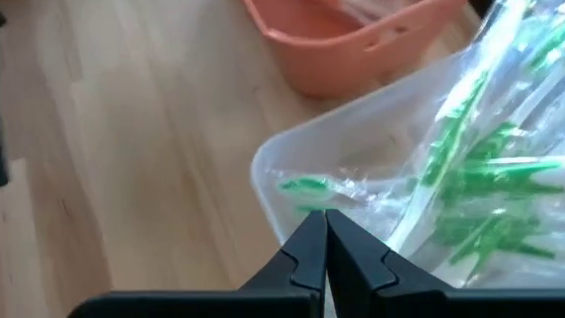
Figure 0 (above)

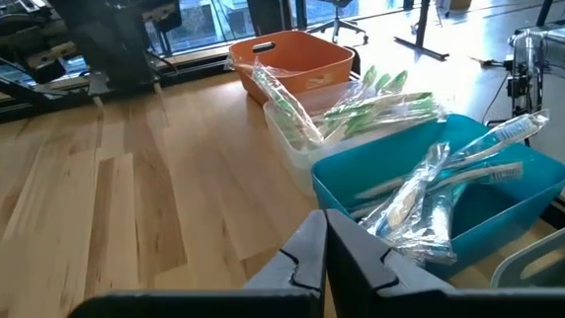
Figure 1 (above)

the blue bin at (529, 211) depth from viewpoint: 24.3 centimetres
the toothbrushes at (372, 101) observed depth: 35.4 centimetres
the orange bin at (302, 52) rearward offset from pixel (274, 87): 18.2 centimetres
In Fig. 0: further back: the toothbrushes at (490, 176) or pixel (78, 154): Pixel (78, 154)
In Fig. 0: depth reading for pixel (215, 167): 22.7 centimetres
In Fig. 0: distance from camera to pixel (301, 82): 21.3 centimetres
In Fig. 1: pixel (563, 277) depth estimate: 20.8 centimetres
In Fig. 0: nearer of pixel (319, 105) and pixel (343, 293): Pixel (343, 293)
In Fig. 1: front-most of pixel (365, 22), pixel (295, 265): Pixel (295, 265)
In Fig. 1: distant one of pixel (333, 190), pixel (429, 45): Pixel (429, 45)
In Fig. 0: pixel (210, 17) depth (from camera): 26.8 centimetres
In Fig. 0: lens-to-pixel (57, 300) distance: 21.2 centimetres
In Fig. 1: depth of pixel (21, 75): 62.1 centimetres
